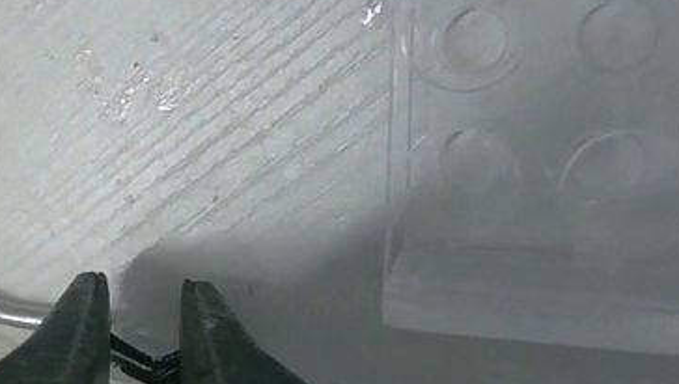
Checking: how far is the point at (502, 138) from the point at (153, 358)?
1. 5.1 centimetres
2. 7.4 centimetres
-> 2. 7.4 centimetres
How far from the camera would you say the point at (66, 82) is?
1. 4.1 centimetres
2. 7.8 centimetres
3. 14.7 centimetres
4. 27.9 centimetres
-> 3. 14.7 centimetres
Next, the distance between the point at (66, 82) and the point at (426, 168).
1. 24.4 centimetres
2. 6.8 centimetres
3. 10.4 centimetres
4. 15.9 centimetres
-> 2. 6.8 centimetres
Guess how far the point at (426, 168) is from the lens.
1. 13.9 centimetres
2. 5.2 centimetres
3. 22.7 centimetres
4. 8.5 centimetres
-> 1. 13.9 centimetres
Depth to the point at (344, 353), please.
1. 6.2 centimetres
2. 9.5 centimetres
3. 14.5 centimetres
4. 22.3 centimetres
-> 3. 14.5 centimetres
